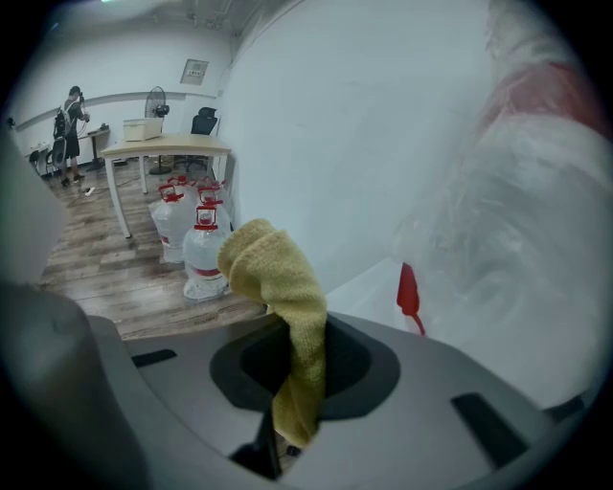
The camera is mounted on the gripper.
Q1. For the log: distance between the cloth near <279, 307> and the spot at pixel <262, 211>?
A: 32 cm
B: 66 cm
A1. B

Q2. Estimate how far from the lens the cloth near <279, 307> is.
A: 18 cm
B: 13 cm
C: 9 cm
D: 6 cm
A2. C

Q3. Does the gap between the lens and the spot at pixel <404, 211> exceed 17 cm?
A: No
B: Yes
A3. B

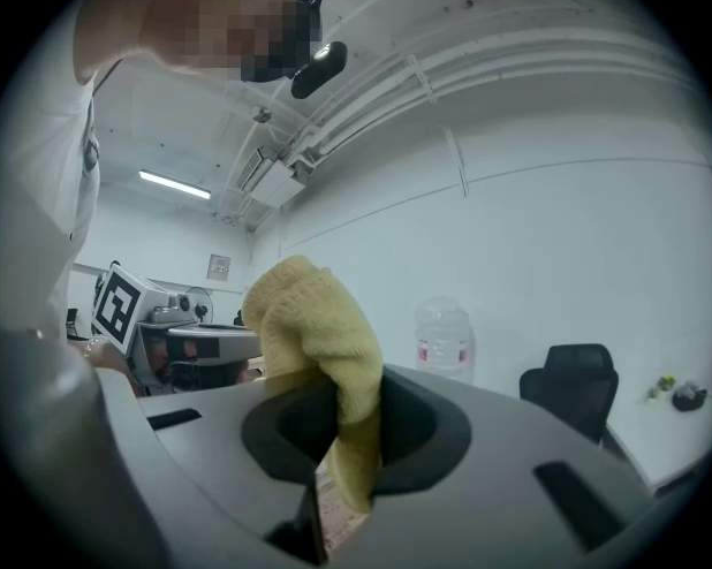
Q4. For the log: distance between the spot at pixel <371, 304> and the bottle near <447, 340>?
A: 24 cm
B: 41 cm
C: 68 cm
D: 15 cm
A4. C

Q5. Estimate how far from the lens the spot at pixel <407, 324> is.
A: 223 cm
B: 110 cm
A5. B

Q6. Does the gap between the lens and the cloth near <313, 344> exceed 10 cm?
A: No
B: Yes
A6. A

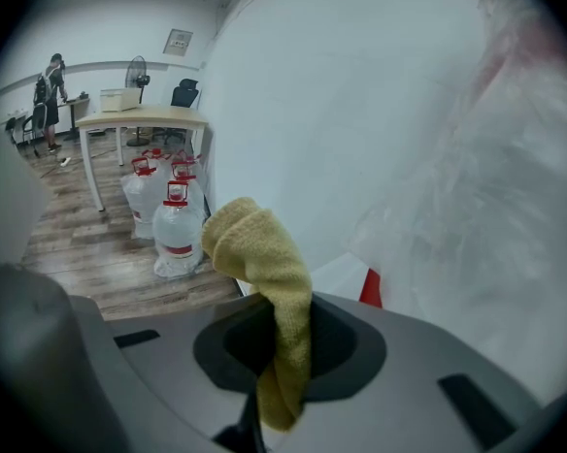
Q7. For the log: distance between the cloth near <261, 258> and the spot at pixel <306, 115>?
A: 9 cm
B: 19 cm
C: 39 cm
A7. C

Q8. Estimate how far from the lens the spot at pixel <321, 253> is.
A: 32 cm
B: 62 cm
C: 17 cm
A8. A

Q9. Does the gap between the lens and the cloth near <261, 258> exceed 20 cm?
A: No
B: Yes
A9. A

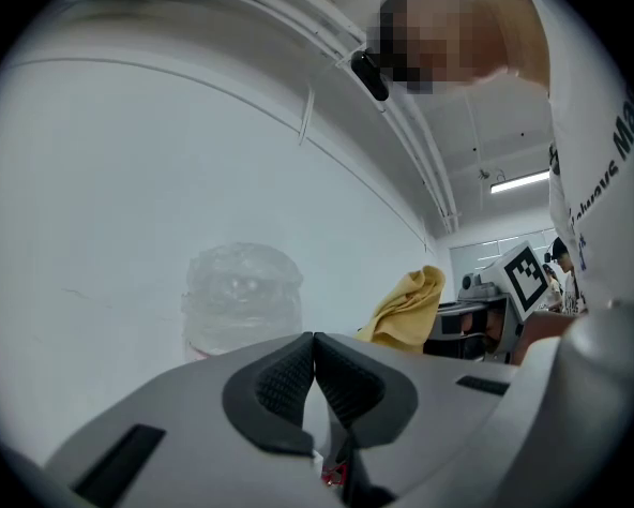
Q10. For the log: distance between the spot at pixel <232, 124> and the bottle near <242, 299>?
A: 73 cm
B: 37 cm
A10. A

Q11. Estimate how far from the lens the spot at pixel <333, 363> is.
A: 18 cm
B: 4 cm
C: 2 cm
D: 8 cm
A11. D

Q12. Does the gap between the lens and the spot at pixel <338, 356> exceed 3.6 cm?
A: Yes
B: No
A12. A

